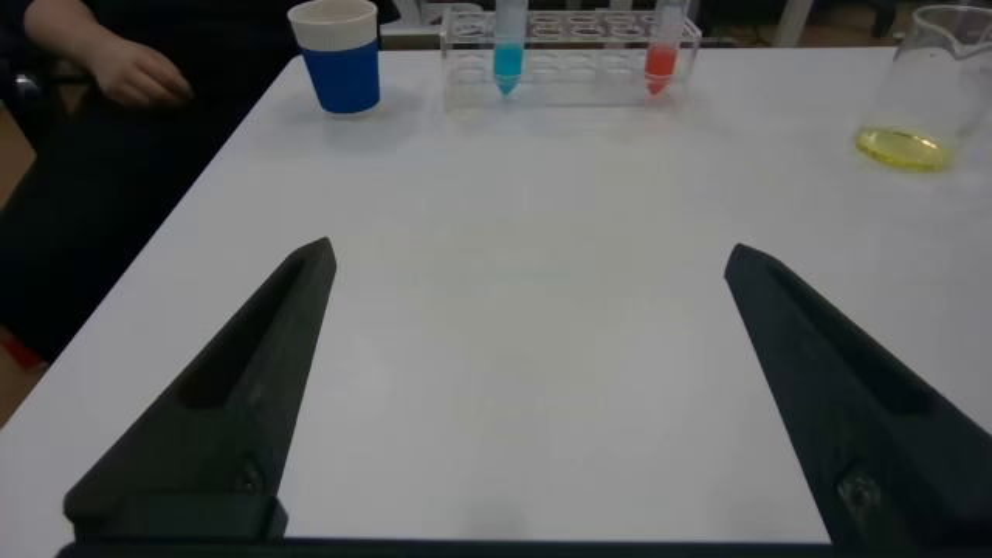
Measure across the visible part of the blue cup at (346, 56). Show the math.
Physical span ≈ 6.4 cm
Edge pixels: (304, 58), (377, 55)
Apparent span = √((377 - 304)² + (58 - 55)²) = 73 px
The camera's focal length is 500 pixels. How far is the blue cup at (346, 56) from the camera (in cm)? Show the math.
Depth = focal length · physical span / apparent span = 500 · 6.4 / 73 = 43.8 cm
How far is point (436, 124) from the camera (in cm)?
47.7
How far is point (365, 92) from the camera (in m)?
0.473
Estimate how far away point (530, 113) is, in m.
0.492
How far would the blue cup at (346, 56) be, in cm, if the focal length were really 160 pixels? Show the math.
Depth = focal length · physical span / apparent span = 160 · 6.4 / 73 = 14.0 cm
